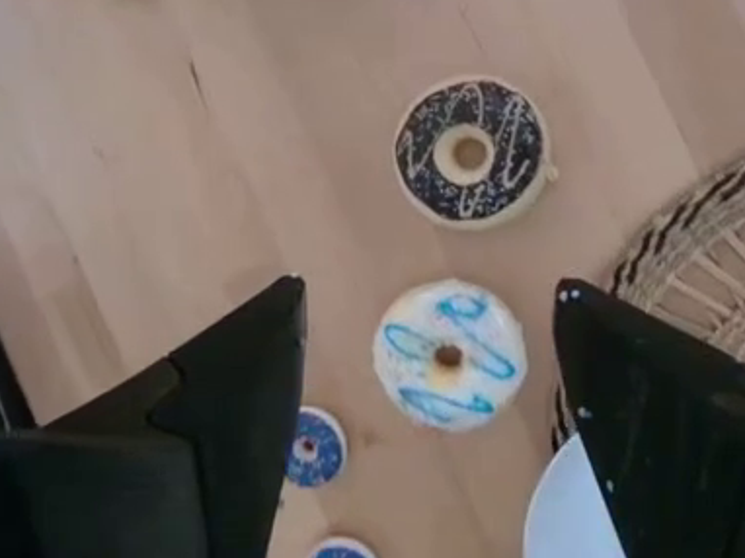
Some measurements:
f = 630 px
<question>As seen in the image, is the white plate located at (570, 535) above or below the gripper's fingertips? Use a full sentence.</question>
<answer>In the image, the white plate located at (570, 535) is below the gripper's fingertips.</answer>
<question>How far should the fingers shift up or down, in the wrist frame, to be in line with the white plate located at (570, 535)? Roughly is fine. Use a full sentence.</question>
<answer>In the end effector frame, the vertical misalignment between the approach axis and the white plate located at (570, 535) is 22 centimetres down.</answer>
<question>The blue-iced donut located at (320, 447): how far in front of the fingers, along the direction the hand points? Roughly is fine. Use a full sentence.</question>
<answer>The along-axis distance from the fingertips to the blue-iced donut located at (320, 447) works out to 21 centimetres.</answer>
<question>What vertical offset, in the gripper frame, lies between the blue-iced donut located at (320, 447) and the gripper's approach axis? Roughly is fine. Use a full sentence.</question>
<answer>Measured in the wrist cam image, the blue-iced donut located at (320, 447)'s vertical distance from the end effector's aim line is 21 centimetres down.</answer>
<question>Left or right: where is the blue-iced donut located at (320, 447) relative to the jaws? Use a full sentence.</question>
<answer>The lateral correction needed for the blue-iced donut located at (320, 447) is to the left.</answer>
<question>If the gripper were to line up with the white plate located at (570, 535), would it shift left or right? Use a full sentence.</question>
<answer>With the gripper as reference, the white plate located at (570, 535) sits to the right.</answer>
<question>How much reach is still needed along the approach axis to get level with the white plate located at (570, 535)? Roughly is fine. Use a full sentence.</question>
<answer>Moving straight along its axis, the tool tip reaches the level of the white plate located at (570, 535) after 16 centimetres.</answer>
